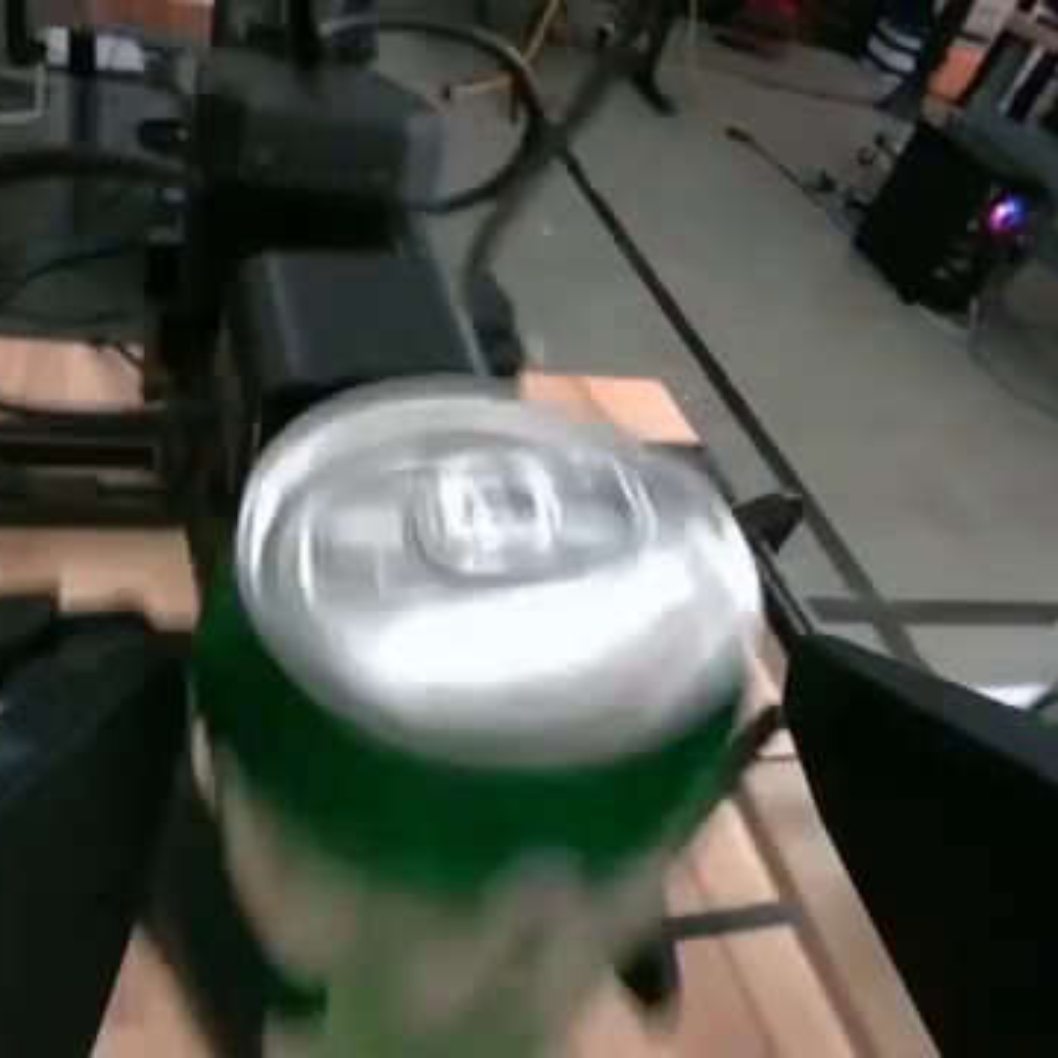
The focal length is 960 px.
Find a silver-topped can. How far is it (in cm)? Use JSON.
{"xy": [480, 621], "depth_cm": 9.0}
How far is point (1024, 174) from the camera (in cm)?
292.4
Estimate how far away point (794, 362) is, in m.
2.714
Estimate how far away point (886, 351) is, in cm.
290.7
